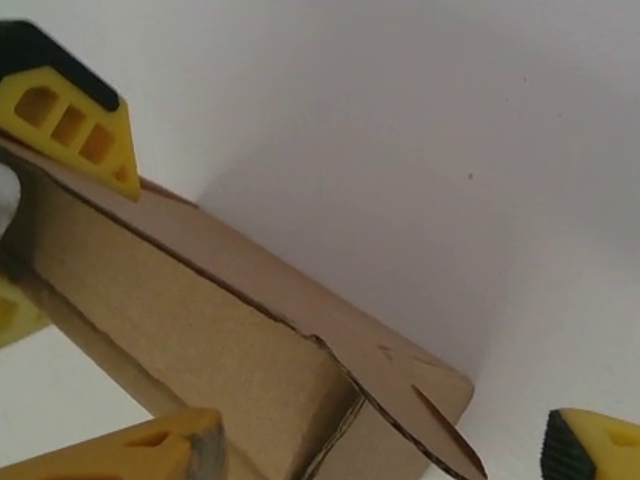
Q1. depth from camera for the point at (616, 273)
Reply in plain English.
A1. 7.9 inches.

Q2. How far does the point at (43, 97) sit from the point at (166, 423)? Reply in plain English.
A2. 4.8 inches

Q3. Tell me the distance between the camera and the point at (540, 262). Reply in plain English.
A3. 8.4 inches, roughly.

